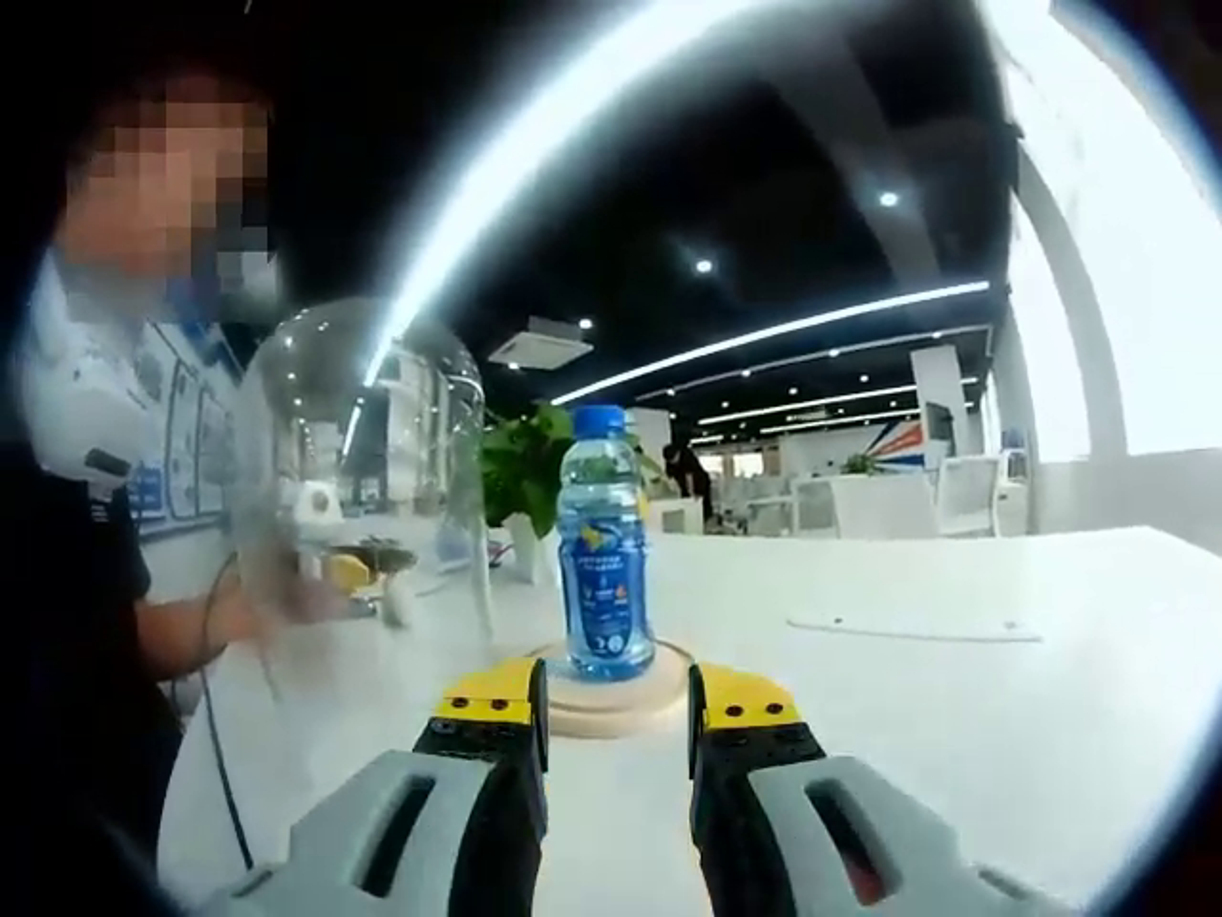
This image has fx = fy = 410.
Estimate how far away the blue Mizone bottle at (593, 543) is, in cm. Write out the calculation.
Real span ≈ 5.9 cm
Edges: (563, 546), (644, 539)
Apparent span = √((644 - 563)² + (546 - 539)²) = 81 px
Depth = focal length · real span / apparent span = 410 · 5.9 / 81 = 29.9 cm
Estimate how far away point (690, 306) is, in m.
3.674
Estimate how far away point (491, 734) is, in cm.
7.0
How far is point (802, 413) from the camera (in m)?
5.314
